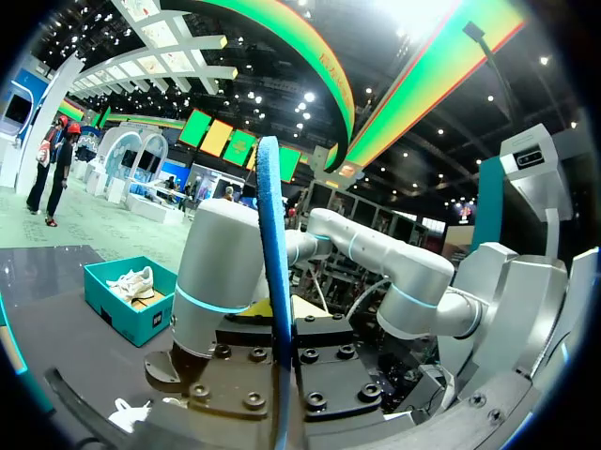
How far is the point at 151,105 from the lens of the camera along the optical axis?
5953mm

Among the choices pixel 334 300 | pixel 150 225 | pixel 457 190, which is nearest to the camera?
pixel 334 300

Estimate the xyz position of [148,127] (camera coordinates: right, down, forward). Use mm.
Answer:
(-5093, -3396, 4984)

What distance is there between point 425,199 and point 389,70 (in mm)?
4994

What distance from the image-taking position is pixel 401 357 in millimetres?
1920

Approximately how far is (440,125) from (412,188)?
3252mm

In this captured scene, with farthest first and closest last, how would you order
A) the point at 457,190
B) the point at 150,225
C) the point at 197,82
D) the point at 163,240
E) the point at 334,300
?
1. the point at 457,190
2. the point at 197,82
3. the point at 150,225
4. the point at 163,240
5. the point at 334,300

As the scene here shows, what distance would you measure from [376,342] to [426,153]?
5.436 m

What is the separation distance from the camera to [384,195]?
682.9 centimetres

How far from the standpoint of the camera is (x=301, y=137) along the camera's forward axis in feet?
22.781

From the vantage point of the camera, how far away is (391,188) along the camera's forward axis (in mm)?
6788

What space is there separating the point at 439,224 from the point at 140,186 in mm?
10251

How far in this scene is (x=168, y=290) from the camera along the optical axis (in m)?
0.723

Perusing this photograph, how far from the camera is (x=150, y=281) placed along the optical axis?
0.638 meters

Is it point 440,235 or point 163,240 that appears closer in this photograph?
point 163,240

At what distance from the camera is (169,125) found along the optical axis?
6217 millimetres

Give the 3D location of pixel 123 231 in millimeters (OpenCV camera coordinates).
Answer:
(-3523, 137, 2990)

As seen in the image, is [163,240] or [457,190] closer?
[163,240]

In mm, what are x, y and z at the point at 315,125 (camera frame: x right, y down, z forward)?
(731, -3287, 5974)

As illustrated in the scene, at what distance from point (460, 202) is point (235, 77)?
869.8 cm

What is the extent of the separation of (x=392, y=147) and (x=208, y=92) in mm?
6243

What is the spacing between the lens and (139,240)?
9.959ft

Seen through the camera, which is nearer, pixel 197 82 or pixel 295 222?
pixel 295 222
